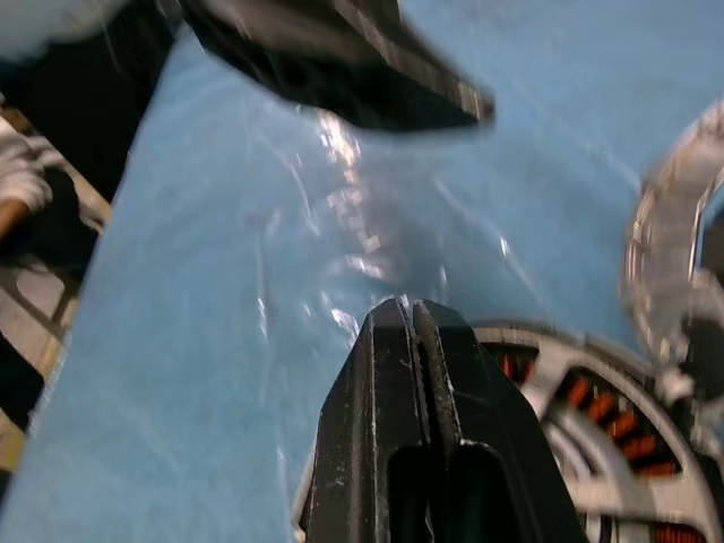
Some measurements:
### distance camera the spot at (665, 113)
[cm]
21.9 centimeters

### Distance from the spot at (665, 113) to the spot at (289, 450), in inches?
9.3 inches

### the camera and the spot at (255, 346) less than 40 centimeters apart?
yes

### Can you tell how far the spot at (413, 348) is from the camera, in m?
0.076 meters

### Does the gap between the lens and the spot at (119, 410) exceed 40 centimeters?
no

